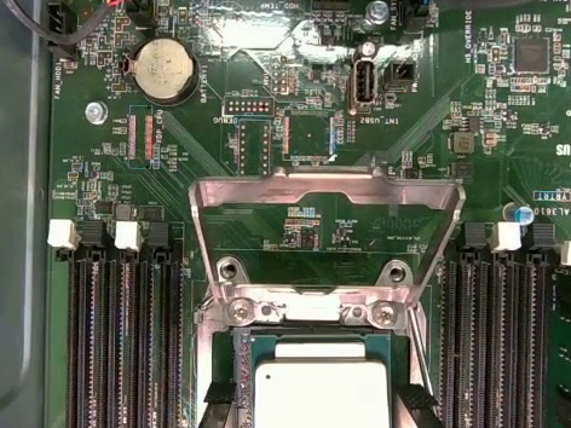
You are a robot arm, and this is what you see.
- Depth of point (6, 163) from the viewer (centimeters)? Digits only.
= 14.1
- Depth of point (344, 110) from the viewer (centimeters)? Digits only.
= 16.0
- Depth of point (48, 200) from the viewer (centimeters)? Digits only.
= 16.1
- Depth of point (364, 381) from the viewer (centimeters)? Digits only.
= 14.9
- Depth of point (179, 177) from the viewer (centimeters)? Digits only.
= 16.1
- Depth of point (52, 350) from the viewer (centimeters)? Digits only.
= 16.1
